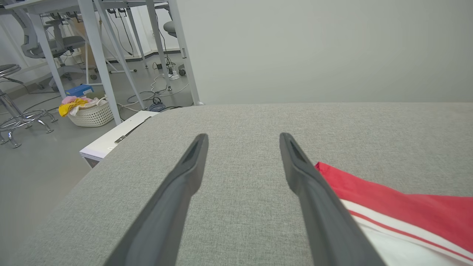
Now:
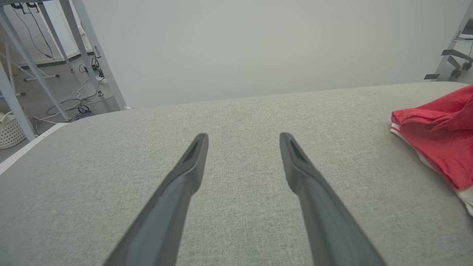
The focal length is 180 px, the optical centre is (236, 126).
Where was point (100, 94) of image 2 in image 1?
[169, 89]
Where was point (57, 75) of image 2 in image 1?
[134, 70]
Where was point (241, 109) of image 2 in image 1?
[320, 114]
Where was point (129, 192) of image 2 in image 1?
[230, 174]
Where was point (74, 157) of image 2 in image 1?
[178, 139]
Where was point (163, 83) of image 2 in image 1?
[234, 83]
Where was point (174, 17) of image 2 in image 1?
[255, 24]
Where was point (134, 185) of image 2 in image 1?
[233, 168]
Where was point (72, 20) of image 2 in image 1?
[156, 24]
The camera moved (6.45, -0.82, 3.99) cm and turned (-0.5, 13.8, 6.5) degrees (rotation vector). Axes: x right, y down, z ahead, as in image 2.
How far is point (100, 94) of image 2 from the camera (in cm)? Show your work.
Match in image 1: (169, 89)
Lens distortion: small
With the camera's turn undone = (169, 89) rotated by (0.5, -13.8, -6.5) degrees = (109, 94)
Parallax in x = 109 - 100 = 9 px, too small to triangulate
Estimated depth ≈ 139.5 cm
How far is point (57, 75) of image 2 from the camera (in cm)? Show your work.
Match in image 1: (134, 70)
Lens distortion: too large to triangulate
Estimated depth ≈ 192.4 cm
